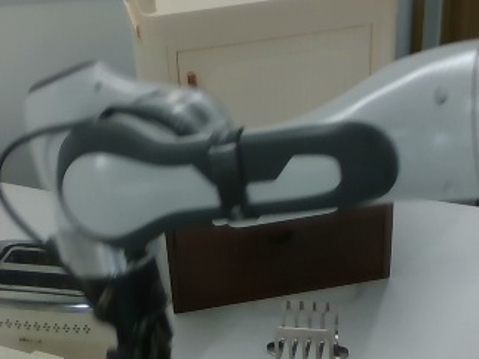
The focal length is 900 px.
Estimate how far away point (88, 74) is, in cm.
74.9
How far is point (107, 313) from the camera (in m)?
0.827
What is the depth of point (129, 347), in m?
0.827
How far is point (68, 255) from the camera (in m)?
0.814
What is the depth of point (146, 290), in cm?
82.5
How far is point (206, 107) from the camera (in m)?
0.739
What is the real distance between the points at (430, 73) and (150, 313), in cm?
34.3
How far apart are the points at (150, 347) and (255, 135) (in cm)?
29.2
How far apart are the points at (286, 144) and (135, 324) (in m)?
0.280
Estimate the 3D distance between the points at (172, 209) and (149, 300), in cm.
19.2
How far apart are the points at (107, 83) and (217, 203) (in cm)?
17.6
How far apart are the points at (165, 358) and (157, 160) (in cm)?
33.4
